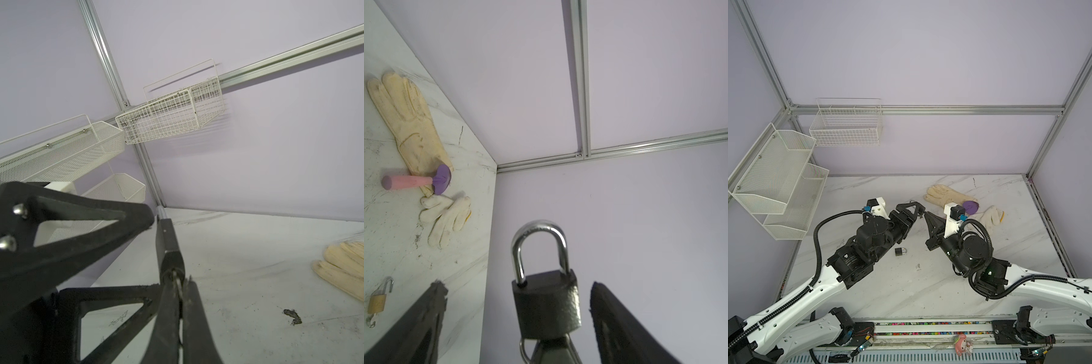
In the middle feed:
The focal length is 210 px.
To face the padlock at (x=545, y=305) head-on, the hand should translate 1.3 cm right and 0.8 cm down.
